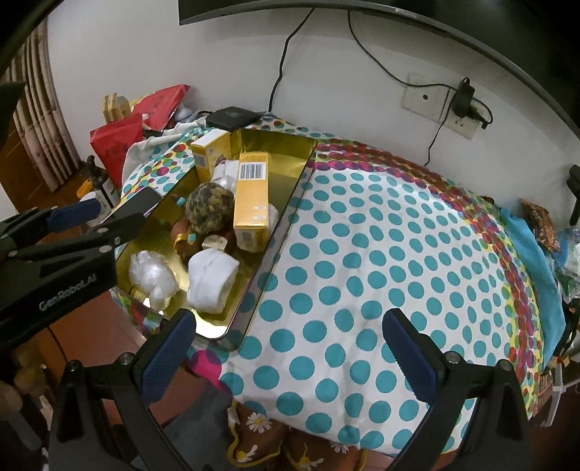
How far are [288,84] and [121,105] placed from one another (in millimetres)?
449

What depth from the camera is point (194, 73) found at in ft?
1.546

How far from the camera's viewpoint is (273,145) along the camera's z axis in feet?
1.247

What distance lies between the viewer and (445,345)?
20.0 centimetres

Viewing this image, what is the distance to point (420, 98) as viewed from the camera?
31.7 centimetres

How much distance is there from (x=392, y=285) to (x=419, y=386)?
0.202 m

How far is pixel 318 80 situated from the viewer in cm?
39.4

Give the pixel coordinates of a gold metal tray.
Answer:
(290,188)

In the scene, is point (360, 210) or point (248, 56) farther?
point (248, 56)

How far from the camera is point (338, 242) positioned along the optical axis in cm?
28.7

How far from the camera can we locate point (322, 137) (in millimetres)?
464

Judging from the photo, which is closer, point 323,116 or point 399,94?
point 399,94

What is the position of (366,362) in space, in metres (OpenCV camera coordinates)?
(0.079, 0.119, 0.196)

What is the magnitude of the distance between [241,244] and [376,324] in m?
0.169

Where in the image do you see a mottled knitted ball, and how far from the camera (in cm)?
[210, 208], 21.3 cm

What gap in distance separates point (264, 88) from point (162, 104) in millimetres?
313

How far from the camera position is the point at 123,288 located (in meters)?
0.210

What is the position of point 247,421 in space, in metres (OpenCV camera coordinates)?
(-0.053, 0.218, 0.211)

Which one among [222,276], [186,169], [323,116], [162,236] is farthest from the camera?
[323,116]
